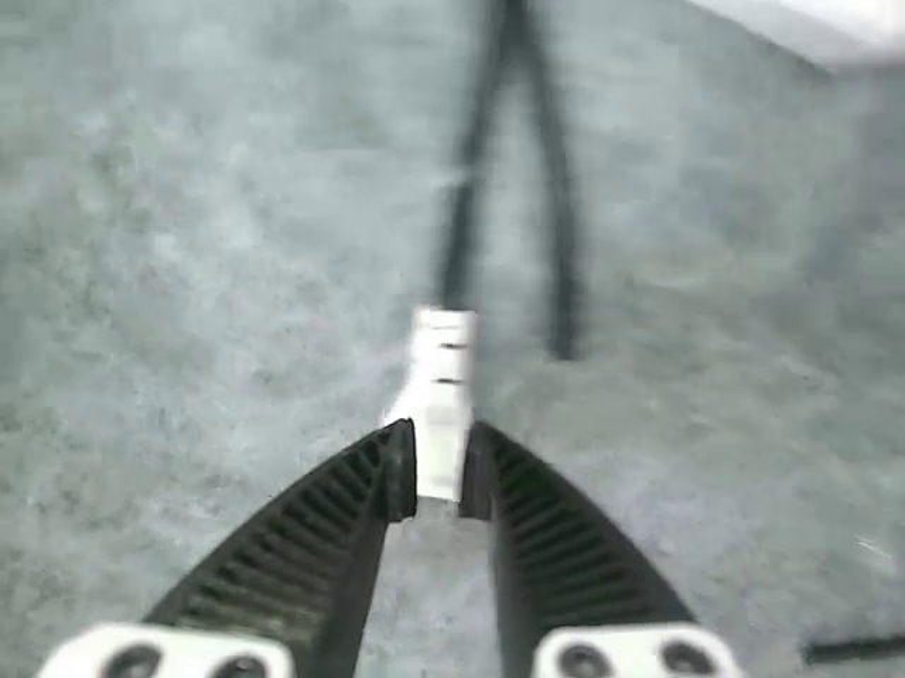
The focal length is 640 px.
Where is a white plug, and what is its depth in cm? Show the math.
Position in the image: (434, 399)
Opposite edges: (399, 396), (471, 408)
Span in the image = sqrt((471 - 399)^2 + (408 - 396)^2) = 73 px
True span: about 1.6 cm
Depth = focal length * true span / span in the image = 640 * 1.6 / 73 = 14.0 cm
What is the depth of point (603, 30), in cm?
11.7
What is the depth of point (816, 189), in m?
0.125
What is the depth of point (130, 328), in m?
0.134
